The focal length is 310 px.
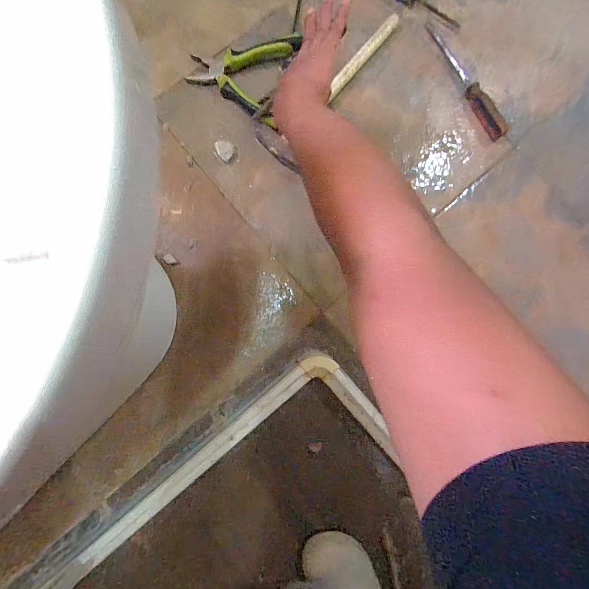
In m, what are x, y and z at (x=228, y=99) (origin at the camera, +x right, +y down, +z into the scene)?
(-0.112, -0.333, 0.526)

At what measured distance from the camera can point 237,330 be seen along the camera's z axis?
51.0 cm

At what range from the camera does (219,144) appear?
0.510 metres

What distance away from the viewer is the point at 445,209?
0.550m

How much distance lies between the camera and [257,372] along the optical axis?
50.3 cm

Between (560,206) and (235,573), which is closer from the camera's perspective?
(235,573)

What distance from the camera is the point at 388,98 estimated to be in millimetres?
546

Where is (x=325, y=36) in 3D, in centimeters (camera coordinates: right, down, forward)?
(3.4, -28.4, 33.9)

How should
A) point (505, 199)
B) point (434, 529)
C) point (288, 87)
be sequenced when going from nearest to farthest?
1. point (434, 529)
2. point (288, 87)
3. point (505, 199)

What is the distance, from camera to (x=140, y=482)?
49.3 cm

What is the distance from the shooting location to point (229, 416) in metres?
0.493

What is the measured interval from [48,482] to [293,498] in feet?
1.253

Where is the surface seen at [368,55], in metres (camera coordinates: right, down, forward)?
(0.126, -0.410, 0.526)

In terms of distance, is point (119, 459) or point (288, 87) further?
point (119, 459)

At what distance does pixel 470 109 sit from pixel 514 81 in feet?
0.396

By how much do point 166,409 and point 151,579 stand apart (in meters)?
0.317

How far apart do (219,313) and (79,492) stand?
1.158 feet

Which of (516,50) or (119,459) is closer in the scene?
(119,459)

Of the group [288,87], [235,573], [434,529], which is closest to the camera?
[434,529]

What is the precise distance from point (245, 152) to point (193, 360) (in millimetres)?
356

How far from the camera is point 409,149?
1.840ft

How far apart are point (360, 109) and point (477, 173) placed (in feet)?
0.780

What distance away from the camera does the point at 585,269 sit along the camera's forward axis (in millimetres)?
563
